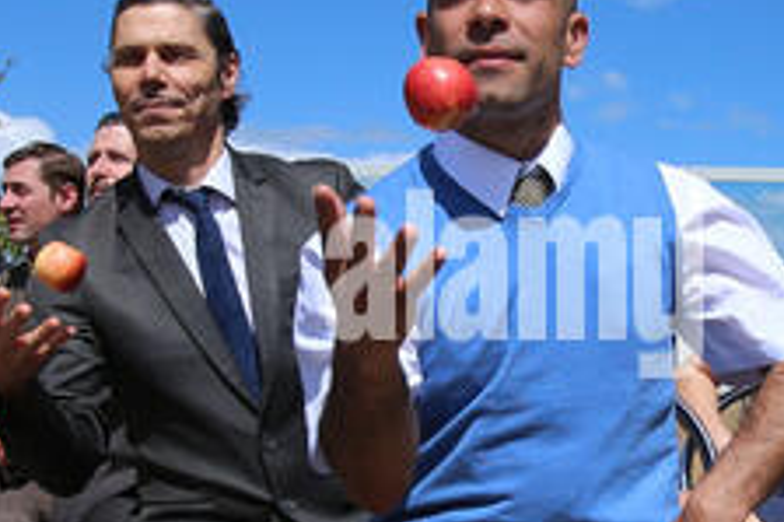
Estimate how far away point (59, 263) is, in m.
3.00
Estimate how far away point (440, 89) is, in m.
2.16
